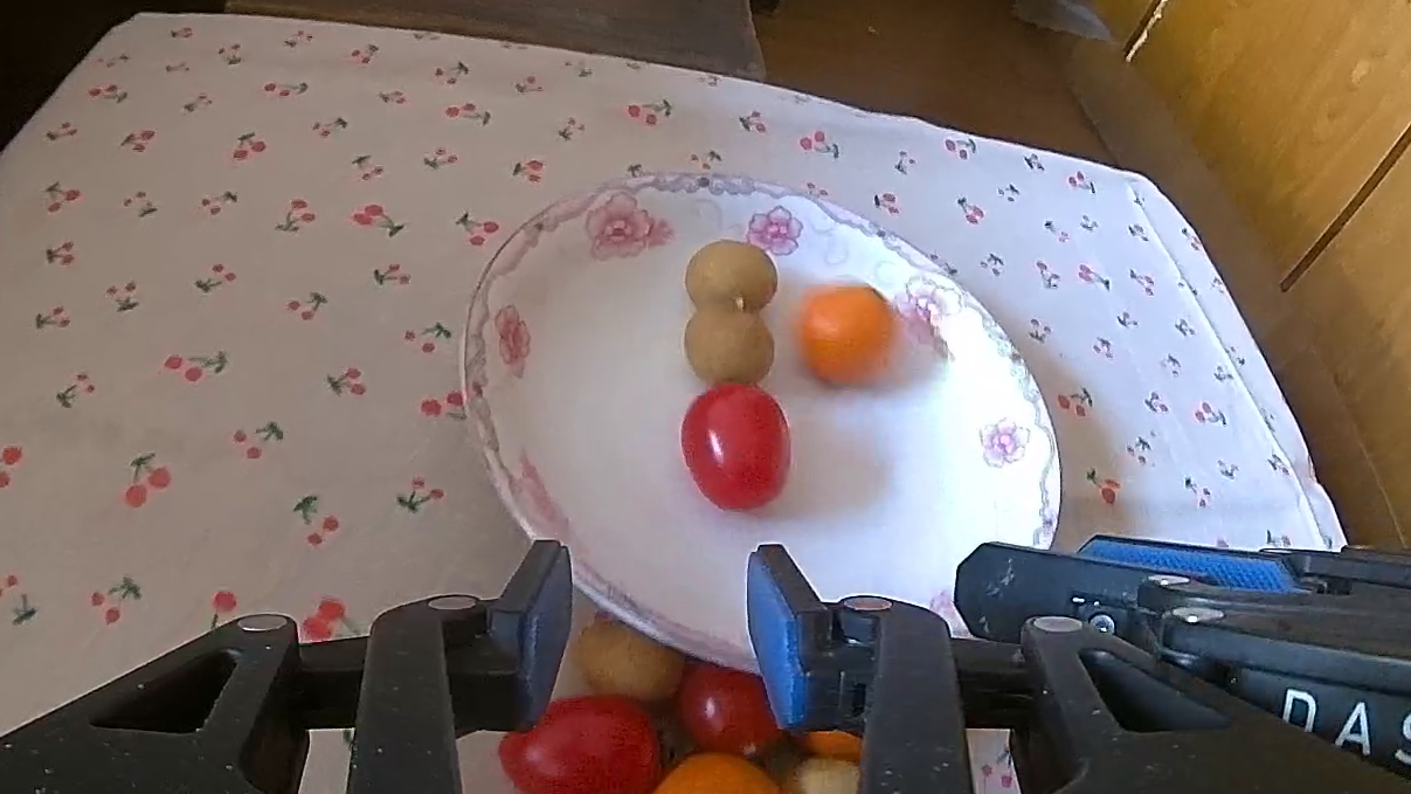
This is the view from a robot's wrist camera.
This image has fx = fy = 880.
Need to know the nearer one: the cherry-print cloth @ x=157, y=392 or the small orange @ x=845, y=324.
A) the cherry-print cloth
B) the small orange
A) the cherry-print cloth
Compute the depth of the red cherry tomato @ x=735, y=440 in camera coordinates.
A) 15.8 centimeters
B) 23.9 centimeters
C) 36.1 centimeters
B) 23.9 centimeters
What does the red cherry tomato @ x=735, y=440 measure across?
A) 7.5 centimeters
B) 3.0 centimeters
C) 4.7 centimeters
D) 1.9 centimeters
B) 3.0 centimeters
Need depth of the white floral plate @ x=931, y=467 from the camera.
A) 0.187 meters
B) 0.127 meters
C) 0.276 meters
C) 0.276 meters
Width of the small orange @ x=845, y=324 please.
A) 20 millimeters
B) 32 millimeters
B) 32 millimeters
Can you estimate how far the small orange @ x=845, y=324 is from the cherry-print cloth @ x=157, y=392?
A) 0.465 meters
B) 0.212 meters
B) 0.212 meters
